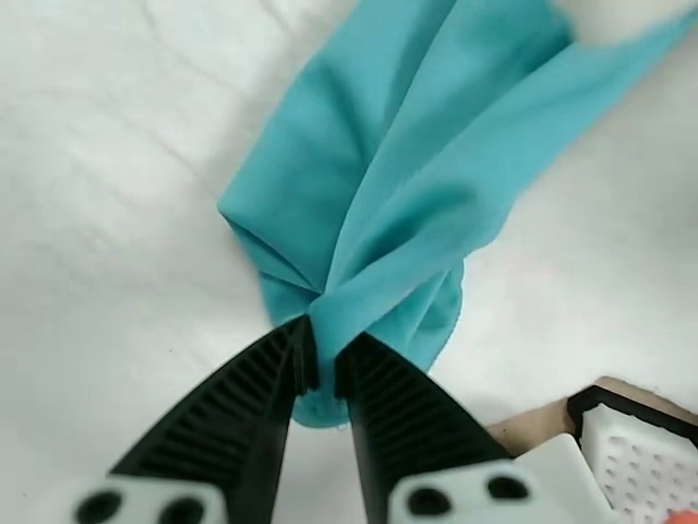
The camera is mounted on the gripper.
(1) does the surface at x=576, y=407 sit further than 4 in away from the lens
Answer yes or no.
Solution: yes
(2) Can you estimate how far the surface at x=73, y=263 is from the surface at x=636, y=330?
Solution: 9.1 in
(3) From the camera's viewpoint, is the surface at x=636, y=330 closer in than the surface at x=404, y=133? Answer yes or no.
Solution: no
(4) Estimate depth: the surface at x=40, y=331.
Solution: 8.6 in
(5) What is the depth value of the surface at x=73, y=263?
Solution: 8.1 in
(6) Checking: how far is the surface at x=604, y=64 from my camera right now?
Solution: 6.1 in
(7) Let me know the depth of the surface at x=29, y=69.
Solution: 7.0 in
(8) Estimate how far the surface at x=29, y=69 lies from the surface at x=404, y=133 in the physical scene.
Solution: 5.4 in
